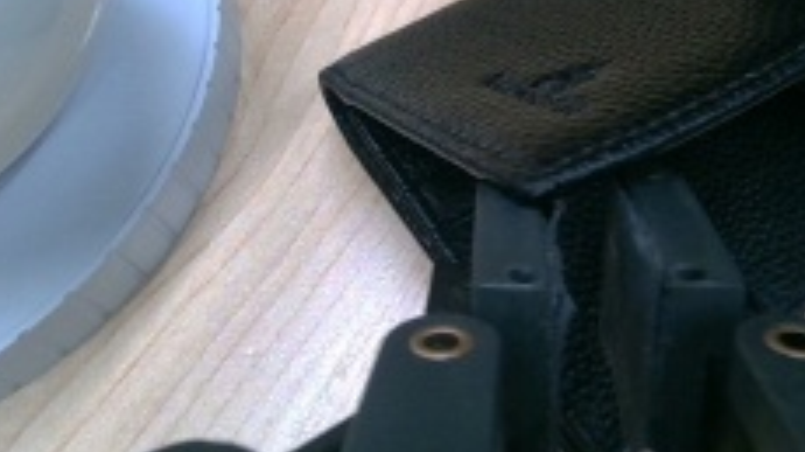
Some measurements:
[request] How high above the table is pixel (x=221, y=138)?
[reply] 0.000 m
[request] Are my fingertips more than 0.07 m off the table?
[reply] no
